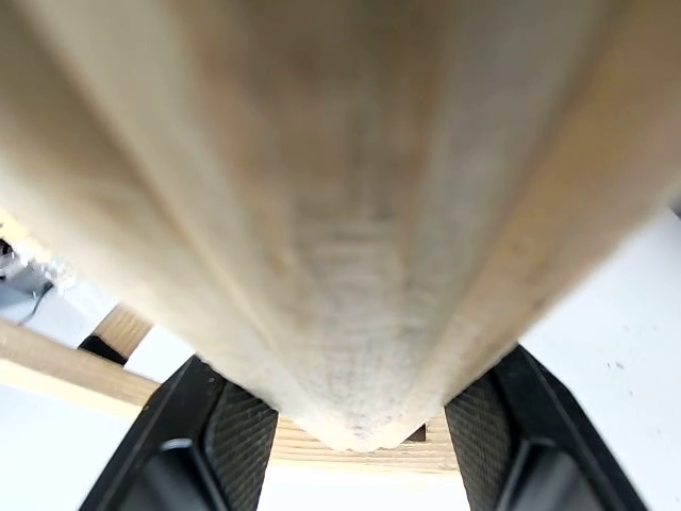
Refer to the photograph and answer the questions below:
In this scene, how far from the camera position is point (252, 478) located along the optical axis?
70 millimetres

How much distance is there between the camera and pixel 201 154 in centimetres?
3.3

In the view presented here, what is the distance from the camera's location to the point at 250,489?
7.0cm

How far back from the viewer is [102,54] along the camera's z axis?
29 mm

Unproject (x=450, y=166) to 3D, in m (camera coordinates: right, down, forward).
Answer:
(0.010, -0.011, 0.034)

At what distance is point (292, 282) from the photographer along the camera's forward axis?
44 mm

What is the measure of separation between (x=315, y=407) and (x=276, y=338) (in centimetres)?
2.5

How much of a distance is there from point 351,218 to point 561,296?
1.35 inches

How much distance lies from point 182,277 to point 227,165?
0.061 feet

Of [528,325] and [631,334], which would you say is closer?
[528,325]

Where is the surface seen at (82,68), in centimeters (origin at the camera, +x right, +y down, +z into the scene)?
(-2.5, -1.9, 3.0)

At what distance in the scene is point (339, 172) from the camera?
0.113 feet

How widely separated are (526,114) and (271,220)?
2.8cm

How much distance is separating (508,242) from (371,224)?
1.7cm

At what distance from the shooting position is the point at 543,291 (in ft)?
0.149

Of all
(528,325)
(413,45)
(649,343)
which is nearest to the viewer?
(413,45)

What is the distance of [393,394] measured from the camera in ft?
0.218

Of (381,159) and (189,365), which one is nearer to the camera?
(381,159)

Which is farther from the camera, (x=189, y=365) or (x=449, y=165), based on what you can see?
(x=189, y=365)

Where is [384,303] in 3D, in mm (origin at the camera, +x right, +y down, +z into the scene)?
(5, 4, 47)

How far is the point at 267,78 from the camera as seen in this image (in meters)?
0.029

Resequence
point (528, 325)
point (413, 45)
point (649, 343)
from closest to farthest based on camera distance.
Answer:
point (413, 45) < point (528, 325) < point (649, 343)

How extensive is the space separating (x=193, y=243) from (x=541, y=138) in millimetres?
41
